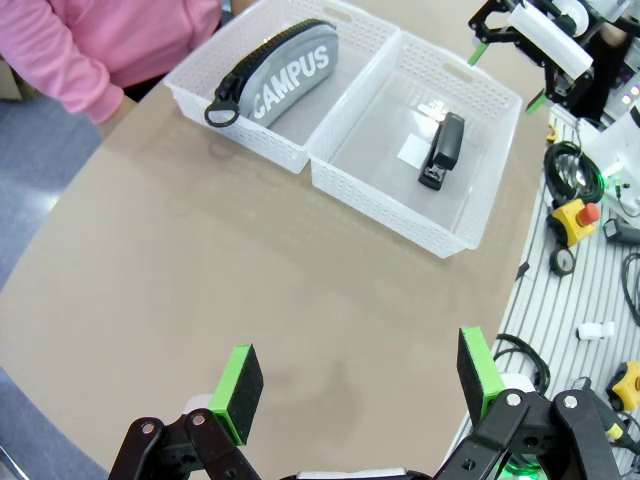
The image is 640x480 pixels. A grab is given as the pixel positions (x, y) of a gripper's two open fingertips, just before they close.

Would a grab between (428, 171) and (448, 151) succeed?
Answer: No

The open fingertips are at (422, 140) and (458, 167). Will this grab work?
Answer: Yes

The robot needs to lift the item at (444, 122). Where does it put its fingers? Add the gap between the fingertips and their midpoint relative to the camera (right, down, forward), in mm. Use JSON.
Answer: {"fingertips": [[423, 144], [460, 158]], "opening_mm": 57, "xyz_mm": [168, -132, 476]}

